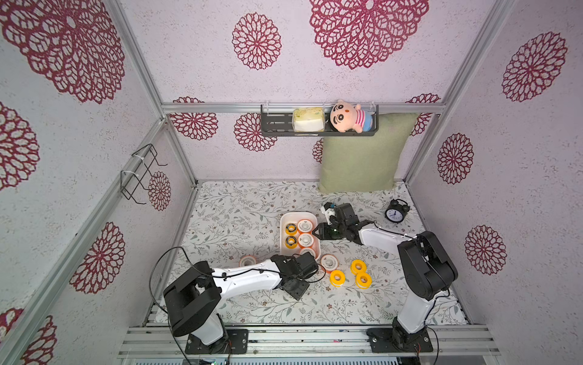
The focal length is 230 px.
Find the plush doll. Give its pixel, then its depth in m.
(345, 116), 0.859 m
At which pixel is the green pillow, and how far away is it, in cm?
(349, 163), 103.2 cm
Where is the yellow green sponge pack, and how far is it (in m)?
(305, 119), 0.923 m
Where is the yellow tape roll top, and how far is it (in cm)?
(357, 266), 91.7 cm
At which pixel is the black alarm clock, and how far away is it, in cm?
(397, 209), 101.8 cm
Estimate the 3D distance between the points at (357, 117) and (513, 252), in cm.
67.1
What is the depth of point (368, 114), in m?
0.90
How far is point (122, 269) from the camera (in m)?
0.76
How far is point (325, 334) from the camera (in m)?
0.78
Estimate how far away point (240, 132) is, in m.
1.06
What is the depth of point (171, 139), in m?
1.04
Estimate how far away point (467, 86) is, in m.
0.86
